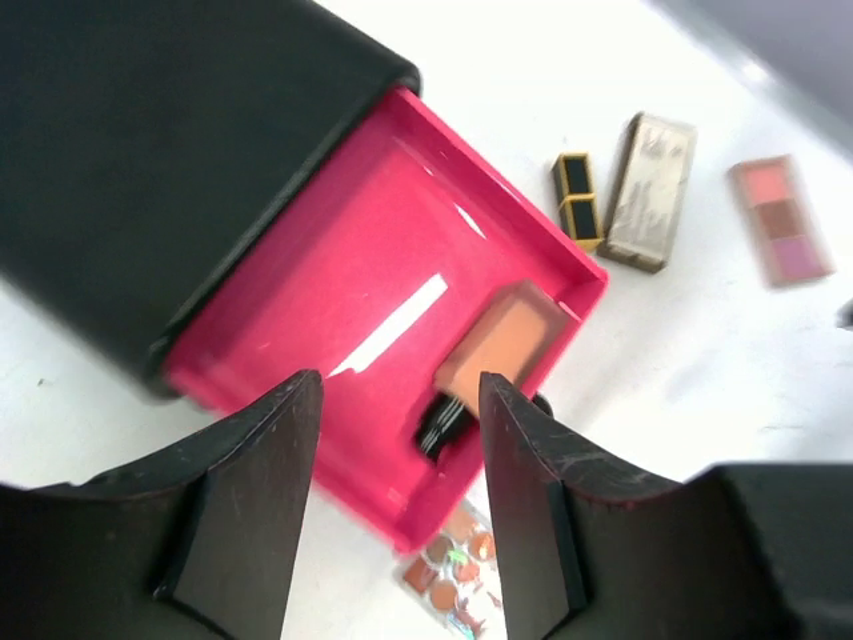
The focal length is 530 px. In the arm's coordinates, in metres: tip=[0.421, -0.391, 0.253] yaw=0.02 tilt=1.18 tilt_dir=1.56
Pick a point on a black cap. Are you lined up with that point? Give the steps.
Black cap: pixel (443, 424)
Going straight down, the gripper lands at: (394, 427)
Error right in the image ≈ 0.024 m
Error up in the image ≈ 0.000 m
Image right, in the arm's axes = (cos(yaw), sin(yaw)) = (cos(0.02), sin(0.02)) = (1.000, 0.020)
Image up, in the arm's axes = (-sin(yaw), cos(yaw)) = (-0.020, 1.000)
Move = error right × image right + error up × image up = 0.024 × (1.000, 0.020) + 0.000 × (-0.020, 1.000) = (0.024, 0.000) m
Goal = tip + move = (0.421, -0.391) + (0.024, 0.000) = (0.445, -0.391) m
Length of the move = √(0.024² + 0.000²) = 0.024 m
Lined up (within 0.02 m)? 0.024 ≥ 0.02, so no
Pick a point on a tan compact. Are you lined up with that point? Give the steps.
Tan compact: pixel (649, 175)
Going straight down, the gripper lands at: (394, 427)
Error right in the image ≈ 0.204 m
Error up in the image ≈ 0.209 m
Image right, in the arm's axes = (cos(yaw), sin(yaw)) = (cos(0.02), sin(0.02)) = (1.000, 0.020)
Image up, in the arm's axes = (-sin(yaw), cos(yaw)) = (-0.020, 1.000)
Move = error right × image right + error up × image up = 0.204 × (1.000, 0.020) + 0.209 × (-0.020, 1.000) = (0.200, 0.213) m
Goal = tip + move = (0.421, -0.391) + (0.200, 0.213) = (0.621, -0.178) m
Length of the move = √(0.200² + 0.213²) = 0.292 m
Lined up (within 0.02 m)? 0.292 ≥ 0.02, so no
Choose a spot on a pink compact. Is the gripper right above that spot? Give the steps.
Pink compact: pixel (783, 220)
Going straight down, the gripper lands at: (394, 427)
Error right in the image ≈ 0.320 m
Error up in the image ≈ 0.178 m
Image right, in the arm's axes = (cos(yaw), sin(yaw)) = (cos(0.02), sin(0.02)) = (1.000, 0.020)
Image up, in the arm's axes = (-sin(yaw), cos(yaw)) = (-0.020, 1.000)
Move = error right × image right + error up × image up = 0.320 × (1.000, 0.020) + 0.178 × (-0.020, 1.000) = (0.316, 0.184) m
Goal = tip + move = (0.421, -0.391) + (0.316, 0.184) = (0.737, -0.207) m
Length of the move = √(0.316² + 0.184²) = 0.366 m
Lined up (within 0.02 m)? 0.366 ≥ 0.02, so no
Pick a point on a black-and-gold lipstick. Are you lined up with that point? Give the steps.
Black-and-gold lipstick: pixel (576, 200)
Going straight down, the gripper lands at: (394, 427)
Error right in the image ≈ 0.138 m
Error up in the image ≈ 0.178 m
Image right, in the arm's axes = (cos(yaw), sin(yaw)) = (cos(0.02), sin(0.02)) = (1.000, 0.020)
Image up, in the arm's axes = (-sin(yaw), cos(yaw)) = (-0.020, 1.000)
Move = error right × image right + error up × image up = 0.138 × (1.000, 0.020) + 0.178 × (-0.020, 1.000) = (0.134, 0.181) m
Goal = tip + move = (0.421, -0.391) + (0.134, 0.181) = (0.555, -0.210) m
Length of the move = √(0.134² + 0.181²) = 0.225 m
Lined up (within 0.02 m)? 0.225 ≥ 0.02, so no
